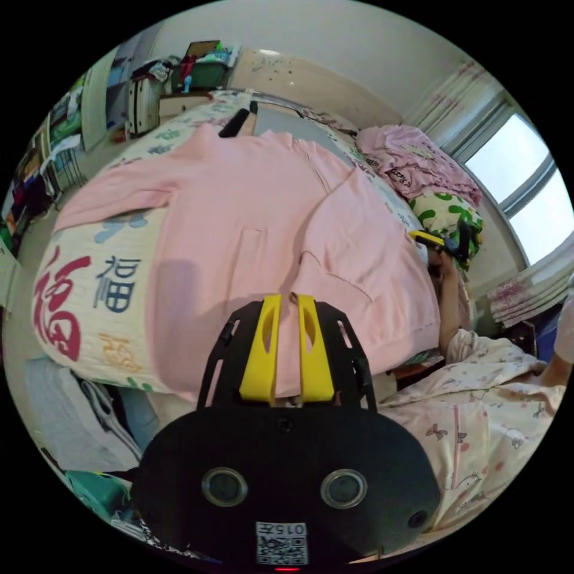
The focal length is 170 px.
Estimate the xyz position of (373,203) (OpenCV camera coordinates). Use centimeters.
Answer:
(37.8, -39.8, 62.9)

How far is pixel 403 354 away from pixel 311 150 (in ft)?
2.941

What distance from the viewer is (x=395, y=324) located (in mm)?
399

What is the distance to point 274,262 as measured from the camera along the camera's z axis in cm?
31.6

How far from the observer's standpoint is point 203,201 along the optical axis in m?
0.306

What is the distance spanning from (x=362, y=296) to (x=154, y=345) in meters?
0.429

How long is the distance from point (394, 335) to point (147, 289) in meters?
0.566

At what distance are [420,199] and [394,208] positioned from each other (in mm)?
489

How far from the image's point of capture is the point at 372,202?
24.62 inches

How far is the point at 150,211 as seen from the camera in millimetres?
290

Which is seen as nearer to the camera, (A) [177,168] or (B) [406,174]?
(A) [177,168]

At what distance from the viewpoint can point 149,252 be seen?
259 millimetres

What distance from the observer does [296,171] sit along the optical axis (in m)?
0.499

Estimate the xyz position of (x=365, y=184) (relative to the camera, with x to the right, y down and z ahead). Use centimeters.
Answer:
(36.5, -51.6, 65.2)

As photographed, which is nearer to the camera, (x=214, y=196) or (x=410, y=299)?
(x=214, y=196)

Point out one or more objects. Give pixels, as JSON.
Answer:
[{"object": "bed", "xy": [89, 281]}]

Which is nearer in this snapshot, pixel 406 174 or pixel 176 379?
pixel 176 379

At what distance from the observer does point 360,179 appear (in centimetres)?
63.4
